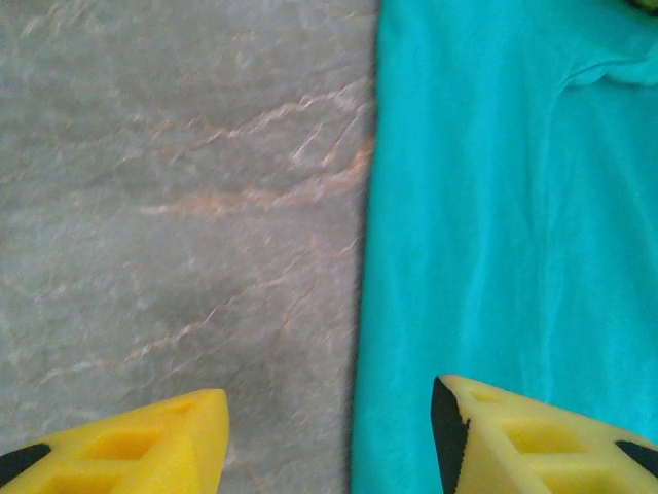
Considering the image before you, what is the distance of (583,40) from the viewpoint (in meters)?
0.232

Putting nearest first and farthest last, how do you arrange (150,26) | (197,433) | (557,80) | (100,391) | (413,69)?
(197,433) < (100,391) < (150,26) < (413,69) < (557,80)

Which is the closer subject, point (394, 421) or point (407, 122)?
point (394, 421)

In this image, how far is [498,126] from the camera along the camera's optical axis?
0.206 meters

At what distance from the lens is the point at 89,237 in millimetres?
151

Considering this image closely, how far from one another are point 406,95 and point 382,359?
0.124m

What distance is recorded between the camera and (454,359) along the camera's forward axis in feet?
0.592

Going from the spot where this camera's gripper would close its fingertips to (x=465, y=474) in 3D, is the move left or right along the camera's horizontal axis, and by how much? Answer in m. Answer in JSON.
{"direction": "right", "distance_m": 0.025}

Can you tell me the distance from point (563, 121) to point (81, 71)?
23.6cm

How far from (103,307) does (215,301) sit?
0.040 m

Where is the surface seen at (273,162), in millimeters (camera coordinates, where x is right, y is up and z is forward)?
(-22, 37, 175)

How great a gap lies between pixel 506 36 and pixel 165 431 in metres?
0.244

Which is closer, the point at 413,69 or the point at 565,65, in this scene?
the point at 413,69

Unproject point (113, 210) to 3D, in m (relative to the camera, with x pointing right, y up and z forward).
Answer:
(-0.081, 0.014, 0.155)

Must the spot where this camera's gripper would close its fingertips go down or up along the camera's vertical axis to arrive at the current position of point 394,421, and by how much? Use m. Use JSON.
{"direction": "down", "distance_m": 0.038}

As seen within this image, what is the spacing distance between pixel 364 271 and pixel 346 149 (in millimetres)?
56

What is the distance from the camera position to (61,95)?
6.09 inches

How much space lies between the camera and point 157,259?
15.7cm

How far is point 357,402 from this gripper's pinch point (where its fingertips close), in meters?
0.081

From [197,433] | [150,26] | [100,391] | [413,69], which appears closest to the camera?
[197,433]

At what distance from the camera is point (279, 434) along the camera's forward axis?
16.1 cm

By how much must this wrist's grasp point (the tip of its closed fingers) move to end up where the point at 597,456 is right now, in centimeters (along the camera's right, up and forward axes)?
(3.9, 0.4, -3.5)

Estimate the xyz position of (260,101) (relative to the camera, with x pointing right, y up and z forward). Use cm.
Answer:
(-2.8, 6.4, 17.7)

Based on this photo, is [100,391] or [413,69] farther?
[413,69]

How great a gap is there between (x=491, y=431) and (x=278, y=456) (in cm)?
11.6

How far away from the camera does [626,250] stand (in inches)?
8.62

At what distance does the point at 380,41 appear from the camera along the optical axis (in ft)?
0.644
